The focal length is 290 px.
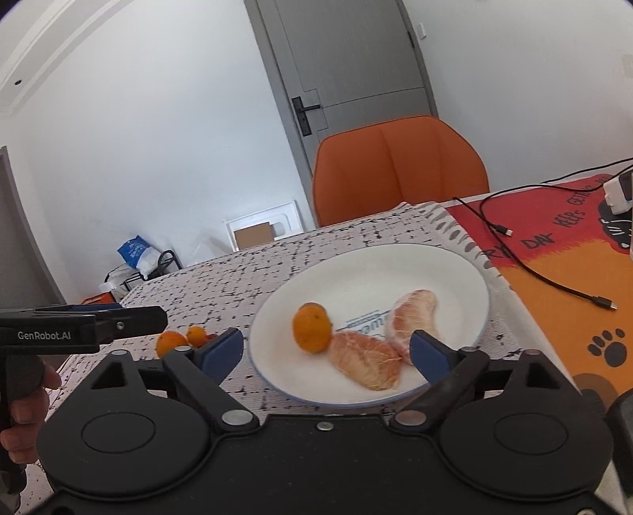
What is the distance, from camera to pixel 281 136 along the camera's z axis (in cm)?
158.8

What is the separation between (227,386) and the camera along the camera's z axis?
245mm

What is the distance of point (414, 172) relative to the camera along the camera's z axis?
2.508 ft

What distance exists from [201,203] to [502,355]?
6.164 ft

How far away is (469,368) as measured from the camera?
0.076 metres

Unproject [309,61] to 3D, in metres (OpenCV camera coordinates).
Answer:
(-0.089, -1.123, 1.388)

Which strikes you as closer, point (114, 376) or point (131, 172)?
point (114, 376)

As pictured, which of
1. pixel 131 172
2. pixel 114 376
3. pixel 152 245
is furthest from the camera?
pixel 152 245

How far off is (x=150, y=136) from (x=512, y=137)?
1.992 metres

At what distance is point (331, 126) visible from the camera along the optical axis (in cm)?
155.8

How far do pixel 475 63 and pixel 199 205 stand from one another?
172.7 cm

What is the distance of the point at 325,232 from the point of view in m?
0.527

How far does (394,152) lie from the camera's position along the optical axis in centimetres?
76.7

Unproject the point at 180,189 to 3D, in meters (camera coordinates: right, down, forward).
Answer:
(-0.941, -0.465, 1.721)

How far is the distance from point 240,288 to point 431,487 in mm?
404

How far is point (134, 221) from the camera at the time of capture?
71.02 inches

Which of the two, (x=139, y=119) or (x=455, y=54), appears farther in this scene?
(x=139, y=119)

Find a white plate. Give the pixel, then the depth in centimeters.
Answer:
[455,277], 25.0 centimeters
